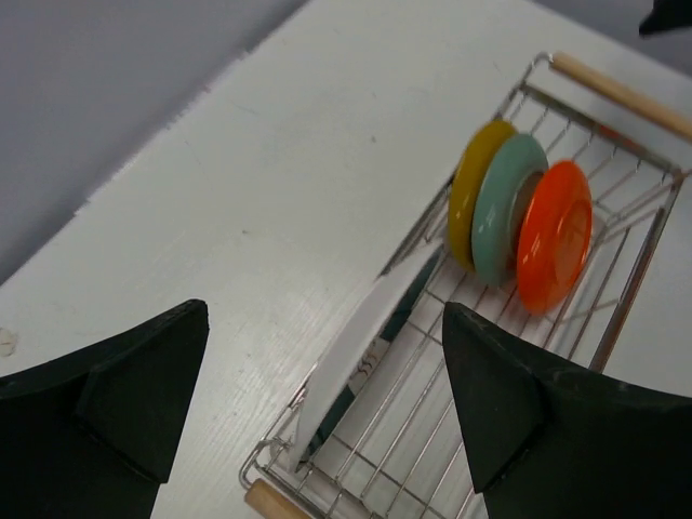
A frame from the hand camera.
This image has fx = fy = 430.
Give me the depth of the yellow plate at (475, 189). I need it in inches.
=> It's 14.2 inches away.
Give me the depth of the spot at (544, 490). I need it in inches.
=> It's 3.0 inches away.
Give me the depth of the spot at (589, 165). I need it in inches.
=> It's 21.9 inches away.
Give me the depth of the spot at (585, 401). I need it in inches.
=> It's 2.5 inches away.
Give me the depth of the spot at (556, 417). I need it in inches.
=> It's 2.8 inches away.
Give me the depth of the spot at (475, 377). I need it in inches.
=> It's 4.4 inches away.
